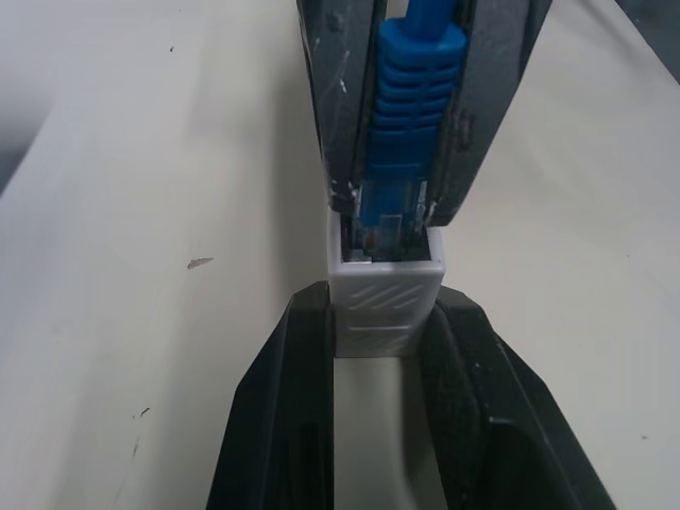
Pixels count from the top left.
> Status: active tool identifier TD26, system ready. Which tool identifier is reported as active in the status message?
The active tool identifier is TD26.
> How much distance separates the camera from the white coupler at (385, 291)? Answer in metres.
0.075
> Tell me the distance from the camera to pixel (448, 390). Answer in metres.
0.070
> Estimate the distance from the camera to pixel (422, 312). Answer in metres.
0.080
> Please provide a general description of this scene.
A pair of dark gripper fingers at the bottom of the picture holds a small white connector housing. Another pair of dark jaws at the top holds a blue cable whose clear plug is at the opening of the housing. A pale, slightly marked surface lies behind them.
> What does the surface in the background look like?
It is a smooth, pale, off-white surface with a few small dark marks and scuffs.
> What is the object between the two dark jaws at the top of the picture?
It is a blue network-style cable with a ribbed boot and a clear plug.
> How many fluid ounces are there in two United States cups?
Two United States cups contain 16 United States fluid ounces.
> Give the 3D distance separating the white coupler at (385, 291) and pixel (422, 312). Answer in metres.
0.010
